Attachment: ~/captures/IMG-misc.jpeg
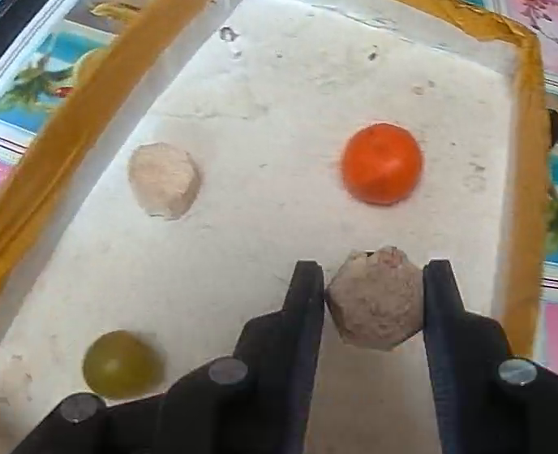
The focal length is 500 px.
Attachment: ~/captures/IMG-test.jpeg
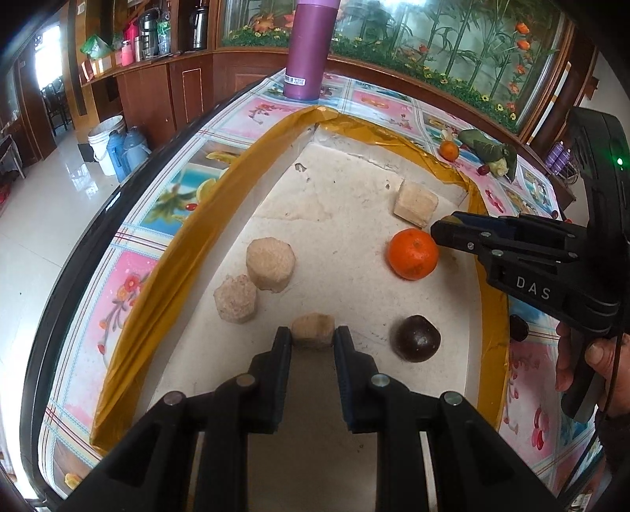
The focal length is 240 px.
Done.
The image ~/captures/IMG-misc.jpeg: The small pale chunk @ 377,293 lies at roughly 114 mm from the camera.
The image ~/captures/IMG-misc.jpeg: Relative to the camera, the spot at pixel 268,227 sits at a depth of 211 mm.
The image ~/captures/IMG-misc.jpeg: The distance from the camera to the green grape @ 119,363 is 159 mm.
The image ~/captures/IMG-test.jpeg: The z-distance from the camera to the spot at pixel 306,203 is 182 mm.
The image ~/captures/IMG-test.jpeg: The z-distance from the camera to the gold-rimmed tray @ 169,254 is 94 mm.
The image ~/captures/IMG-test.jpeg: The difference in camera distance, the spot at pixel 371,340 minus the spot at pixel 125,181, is -33 mm.
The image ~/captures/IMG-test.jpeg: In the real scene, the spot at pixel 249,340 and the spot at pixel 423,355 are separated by 96 mm, point to point.
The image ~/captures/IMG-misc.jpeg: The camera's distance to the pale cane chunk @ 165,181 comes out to 200 mm.
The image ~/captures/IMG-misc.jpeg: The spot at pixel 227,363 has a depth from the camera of 88 mm.
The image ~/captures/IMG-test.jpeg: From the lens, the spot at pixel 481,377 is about 115 mm away.
